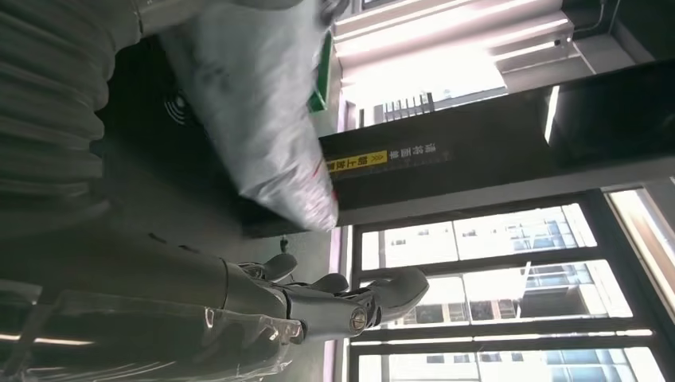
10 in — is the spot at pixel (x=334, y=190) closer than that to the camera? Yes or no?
no
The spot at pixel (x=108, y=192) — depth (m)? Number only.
0.302
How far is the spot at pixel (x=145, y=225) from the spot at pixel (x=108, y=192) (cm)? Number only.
4.8
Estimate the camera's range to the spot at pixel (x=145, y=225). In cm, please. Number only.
33.4
